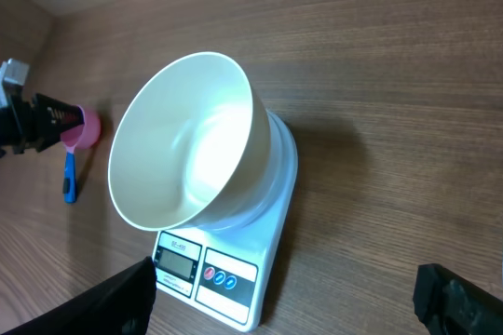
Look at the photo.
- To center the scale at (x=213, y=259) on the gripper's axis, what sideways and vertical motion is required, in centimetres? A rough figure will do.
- Go 8 centimetres left and 14 centimetres down.
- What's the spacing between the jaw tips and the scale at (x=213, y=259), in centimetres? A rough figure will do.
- The scale at (x=213, y=259) is 23 centimetres away.
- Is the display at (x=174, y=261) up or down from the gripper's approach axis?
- It's down.
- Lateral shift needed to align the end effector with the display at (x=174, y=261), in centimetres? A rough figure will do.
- Estimate: 13 centimetres left.
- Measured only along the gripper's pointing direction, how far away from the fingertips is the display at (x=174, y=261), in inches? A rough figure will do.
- Approximately 7 inches.
